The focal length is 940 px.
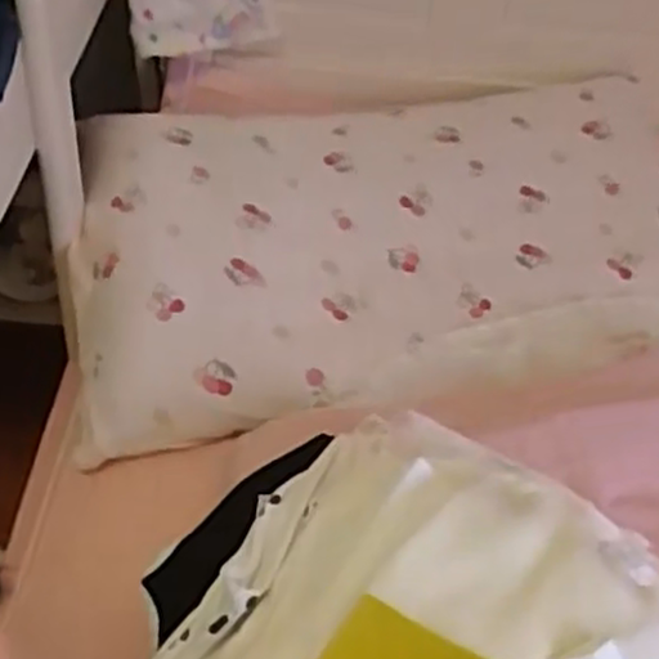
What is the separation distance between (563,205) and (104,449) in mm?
534

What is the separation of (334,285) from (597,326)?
0.862 ft

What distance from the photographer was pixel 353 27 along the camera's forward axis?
1.153 m

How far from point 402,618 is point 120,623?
399mm

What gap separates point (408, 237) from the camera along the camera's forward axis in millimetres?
992

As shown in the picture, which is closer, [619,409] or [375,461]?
[375,461]

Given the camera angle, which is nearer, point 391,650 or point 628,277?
point 391,650

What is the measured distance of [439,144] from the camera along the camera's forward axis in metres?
1.055

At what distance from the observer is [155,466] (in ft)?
2.853

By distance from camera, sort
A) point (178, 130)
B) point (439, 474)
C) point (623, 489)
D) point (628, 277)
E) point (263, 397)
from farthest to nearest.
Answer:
point (178, 130) > point (628, 277) > point (263, 397) > point (623, 489) > point (439, 474)

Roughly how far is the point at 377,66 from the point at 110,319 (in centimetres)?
51.2

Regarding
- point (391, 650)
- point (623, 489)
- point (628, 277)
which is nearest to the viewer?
point (391, 650)

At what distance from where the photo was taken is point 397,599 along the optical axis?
0.557 m

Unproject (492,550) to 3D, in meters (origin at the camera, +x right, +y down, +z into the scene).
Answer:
(0.100, 0.136, 0.568)

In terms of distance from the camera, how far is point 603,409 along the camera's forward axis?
2.474 feet

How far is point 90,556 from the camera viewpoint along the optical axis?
2.850 ft

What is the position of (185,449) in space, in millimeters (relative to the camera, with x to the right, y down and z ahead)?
(-132, 111, 865)

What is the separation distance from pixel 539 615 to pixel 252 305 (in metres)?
0.456

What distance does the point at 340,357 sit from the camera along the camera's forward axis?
87.0 centimetres

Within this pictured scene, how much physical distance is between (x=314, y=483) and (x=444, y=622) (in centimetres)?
15.2

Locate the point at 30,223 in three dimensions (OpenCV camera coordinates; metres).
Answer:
(-0.461, -0.163, 1.477)

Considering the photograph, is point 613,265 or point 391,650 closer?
point 391,650

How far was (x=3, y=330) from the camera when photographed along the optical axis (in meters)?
1.412
